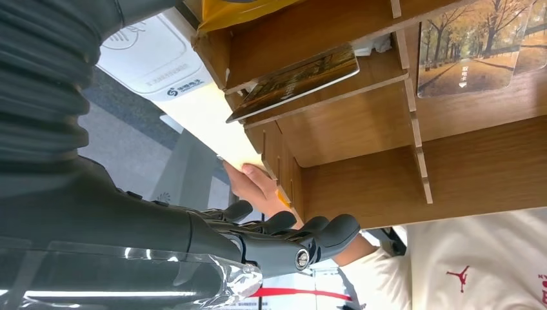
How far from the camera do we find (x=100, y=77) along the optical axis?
129.9 centimetres

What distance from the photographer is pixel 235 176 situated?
464mm

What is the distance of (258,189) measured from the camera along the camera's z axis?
0.478 meters
